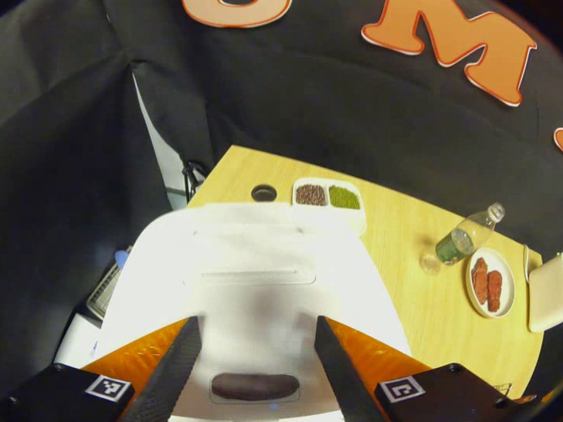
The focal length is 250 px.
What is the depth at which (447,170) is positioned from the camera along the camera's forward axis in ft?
1.733

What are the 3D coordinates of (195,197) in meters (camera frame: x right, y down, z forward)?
(-0.191, -0.037, 0.529)

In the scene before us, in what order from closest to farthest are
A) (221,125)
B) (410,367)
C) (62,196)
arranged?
(410,367) → (62,196) → (221,125)

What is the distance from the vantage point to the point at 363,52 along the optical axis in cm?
38.3

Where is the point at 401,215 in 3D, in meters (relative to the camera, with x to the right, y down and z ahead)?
(0.302, 0.009, 0.571)

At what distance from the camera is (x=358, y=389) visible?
6.9 cm

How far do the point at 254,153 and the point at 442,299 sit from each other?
2.047 ft

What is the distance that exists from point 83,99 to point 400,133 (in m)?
0.816

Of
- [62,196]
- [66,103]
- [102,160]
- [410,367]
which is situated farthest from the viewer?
[102,160]

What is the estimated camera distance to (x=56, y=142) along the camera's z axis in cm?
40.7

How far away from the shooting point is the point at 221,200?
0.533 metres

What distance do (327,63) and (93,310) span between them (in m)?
1.370

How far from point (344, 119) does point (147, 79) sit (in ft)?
2.077

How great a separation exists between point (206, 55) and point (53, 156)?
0.511 metres

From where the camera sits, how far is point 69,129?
1.429 feet

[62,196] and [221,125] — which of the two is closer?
[62,196]

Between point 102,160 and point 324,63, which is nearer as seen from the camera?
point 324,63

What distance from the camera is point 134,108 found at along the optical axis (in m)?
0.671

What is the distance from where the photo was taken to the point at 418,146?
51.5 cm

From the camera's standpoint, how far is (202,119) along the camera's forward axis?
0.802 m

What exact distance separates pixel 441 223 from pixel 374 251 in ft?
0.824

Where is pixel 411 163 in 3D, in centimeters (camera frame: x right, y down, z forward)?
(33.6, -14.3, 56.5)
